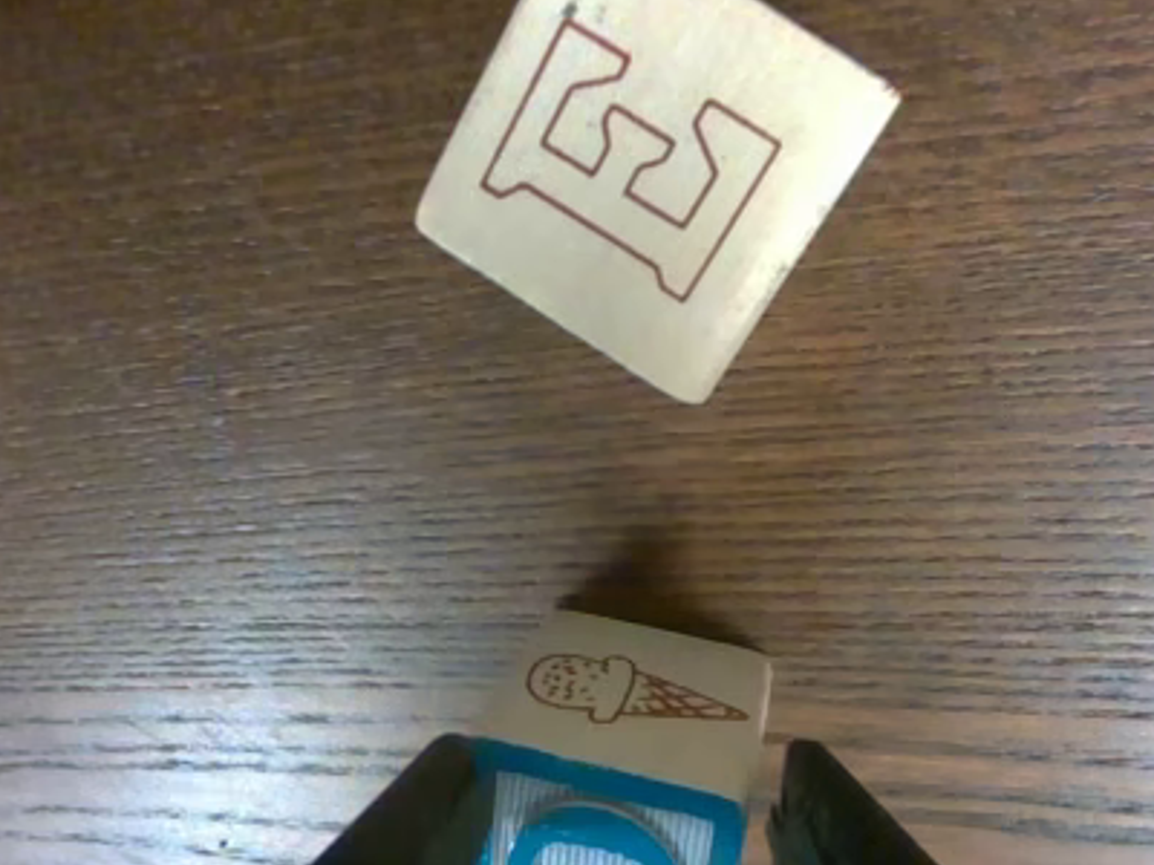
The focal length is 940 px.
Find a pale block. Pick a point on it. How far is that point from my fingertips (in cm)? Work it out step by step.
Where the fingertips would meet: at (621, 785), depth ≈ 9.5 cm
Pale block: at (667, 131), depth ≈ 7.6 cm
Forward = object depth - fingertip depth = 7.6 - 9.5 = -1.9 cm
Right of the fingertips ≈ 0.4 cm
Down from the fingertips ≈ -6.0 cm
Distance = sqrt(forward^2 + right^2 + down^2) = sqrt((-1.9)^2 + 0.4^2 + (-6.0)^2) = 6.3 cm
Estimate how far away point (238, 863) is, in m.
0.150
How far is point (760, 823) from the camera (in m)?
0.126
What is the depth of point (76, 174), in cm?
12.3
